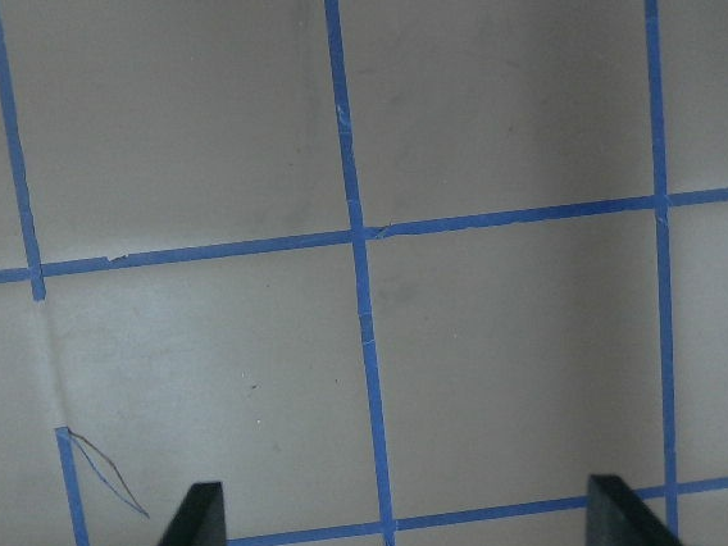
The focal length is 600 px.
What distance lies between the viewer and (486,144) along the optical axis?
1.490 ft

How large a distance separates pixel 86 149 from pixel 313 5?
0.20m

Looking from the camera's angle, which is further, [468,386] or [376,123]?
[468,386]

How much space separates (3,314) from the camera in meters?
0.45

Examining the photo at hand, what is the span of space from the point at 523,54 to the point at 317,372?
288 mm

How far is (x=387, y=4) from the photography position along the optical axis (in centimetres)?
43.7

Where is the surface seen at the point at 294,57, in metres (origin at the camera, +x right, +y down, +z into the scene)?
(-0.051, -0.159, 0.438)

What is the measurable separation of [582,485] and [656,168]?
0.26 metres

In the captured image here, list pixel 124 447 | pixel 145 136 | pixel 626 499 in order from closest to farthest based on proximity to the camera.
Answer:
pixel 626 499 < pixel 145 136 < pixel 124 447

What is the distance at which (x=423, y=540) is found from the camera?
0.49m

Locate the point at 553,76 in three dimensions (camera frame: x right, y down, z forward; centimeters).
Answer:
(14.2, -14.8, 45.1)

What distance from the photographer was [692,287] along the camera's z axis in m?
0.48

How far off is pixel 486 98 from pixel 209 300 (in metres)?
0.26

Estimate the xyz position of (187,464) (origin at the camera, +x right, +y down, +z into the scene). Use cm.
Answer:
(-14.1, 15.3, 47.3)

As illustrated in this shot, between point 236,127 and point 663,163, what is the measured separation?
0.33 metres

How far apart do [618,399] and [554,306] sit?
0.10 m

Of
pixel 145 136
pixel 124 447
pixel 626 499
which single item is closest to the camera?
pixel 626 499

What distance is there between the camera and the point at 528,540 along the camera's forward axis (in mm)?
498

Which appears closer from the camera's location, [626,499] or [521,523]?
[626,499]

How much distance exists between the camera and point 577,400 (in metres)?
0.48

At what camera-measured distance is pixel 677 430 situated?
49.2 centimetres

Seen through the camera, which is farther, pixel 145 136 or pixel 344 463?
pixel 344 463

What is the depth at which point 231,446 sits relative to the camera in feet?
1.55
